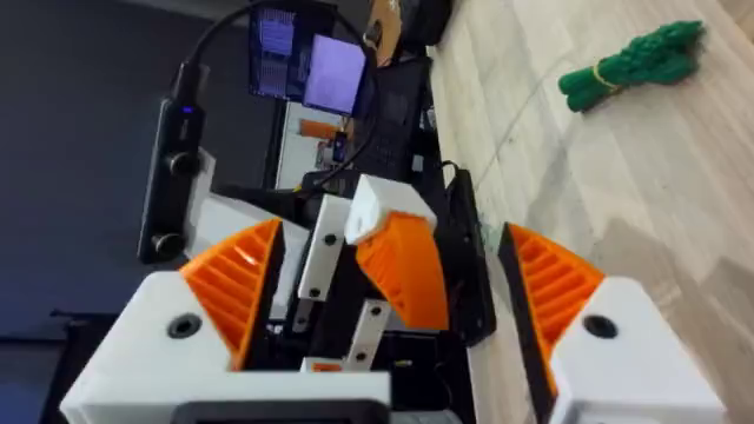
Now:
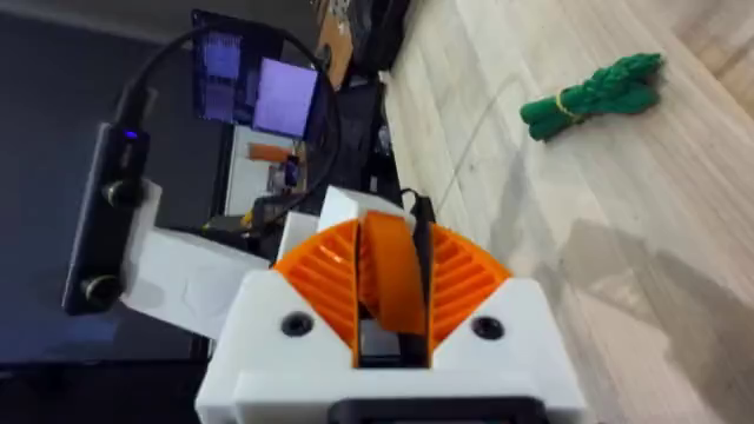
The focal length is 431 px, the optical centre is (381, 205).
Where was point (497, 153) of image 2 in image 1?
[536, 126]
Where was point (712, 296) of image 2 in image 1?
[733, 263]
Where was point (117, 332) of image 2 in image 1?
hidden
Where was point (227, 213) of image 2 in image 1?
[279, 185]
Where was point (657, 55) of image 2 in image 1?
[698, 23]
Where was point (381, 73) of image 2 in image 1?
[428, 48]
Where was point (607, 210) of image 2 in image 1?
[638, 180]
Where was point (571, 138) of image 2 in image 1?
[609, 109]
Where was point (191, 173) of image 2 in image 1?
[246, 147]
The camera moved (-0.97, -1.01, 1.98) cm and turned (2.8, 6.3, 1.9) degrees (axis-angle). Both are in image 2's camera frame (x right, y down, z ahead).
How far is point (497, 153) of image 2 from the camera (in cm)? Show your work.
In image 1: (536, 126)
Lens distortion: small
Without the rotation = (536, 126) rotated by (-2.8, -6.3, -1.9) degrees = (481, 146)
Parallax in x = 481 - 497 = -16 px
Pixels from centre = 481 - 381 = 100 px
Depth = (focal length · move right - pixels from centre · move ahead) / parallax = (431 · (-0.97) - 100 · 1.98) / (-16) = (-418.07 - 198) / (-16) = -616.07 / (-16) = 38.5 cm
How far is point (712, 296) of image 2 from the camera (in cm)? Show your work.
In image 1: (733, 263)
Lens distortion: small
Without the rotation = (733, 263) rotated by (-2.8, -6.3, -1.9) degrees = (664, 269)
Parallax in x = 664 - 712 = -48 px
Pixels from centre = 664 - 381 = 283 px
Depth = (focal length · move right - pixels from centre · move ahead) / parallax = (431 · (-0.97) - 283 · 1.98) / (-48) = (-418.07 - 560.34) / (-48) = -978.41 / (-48) = 20.4 cm
